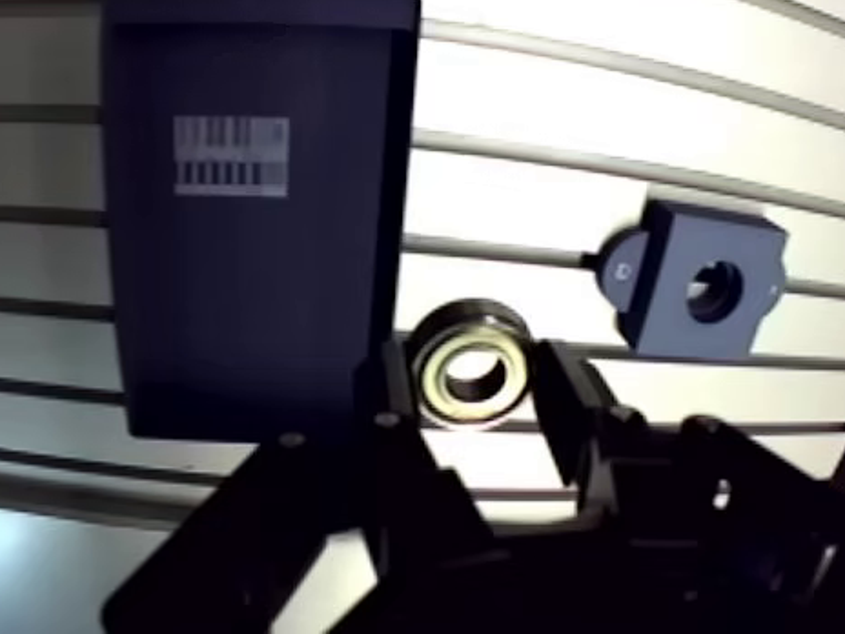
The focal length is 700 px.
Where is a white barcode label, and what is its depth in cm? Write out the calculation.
Pixel: (232, 155)
Edge pixels: (173, 156), (288, 156)
Size in the image = 288 - 173 = 115 px
Real size ≈ 5.1 cm
Distance from the camera = focal length · real size / size in the image = 700 · 5.1 / 115 = 31.0 cm
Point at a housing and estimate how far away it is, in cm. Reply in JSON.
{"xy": [700, 286], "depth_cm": 34.3}
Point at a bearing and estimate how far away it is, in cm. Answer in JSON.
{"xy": [476, 367], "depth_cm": 17.8}
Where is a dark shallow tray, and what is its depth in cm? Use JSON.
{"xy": [259, 204], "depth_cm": 30.9}
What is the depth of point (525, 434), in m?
0.38
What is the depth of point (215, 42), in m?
0.28
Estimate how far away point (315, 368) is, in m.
0.34
